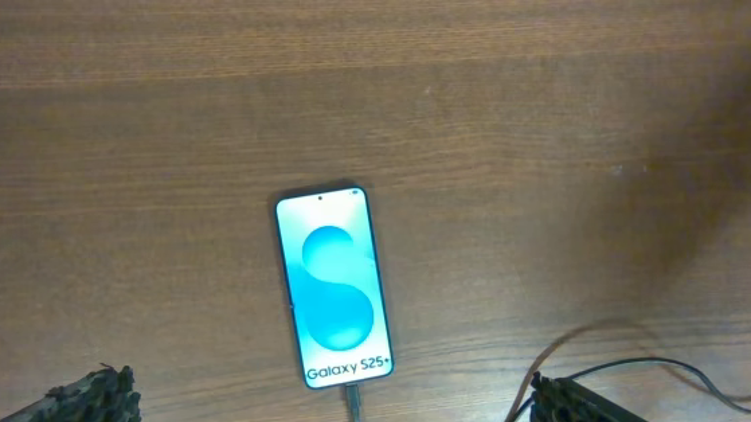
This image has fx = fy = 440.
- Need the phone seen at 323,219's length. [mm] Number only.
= 158
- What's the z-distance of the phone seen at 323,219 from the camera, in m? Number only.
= 0.352
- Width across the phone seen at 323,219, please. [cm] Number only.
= 7.4
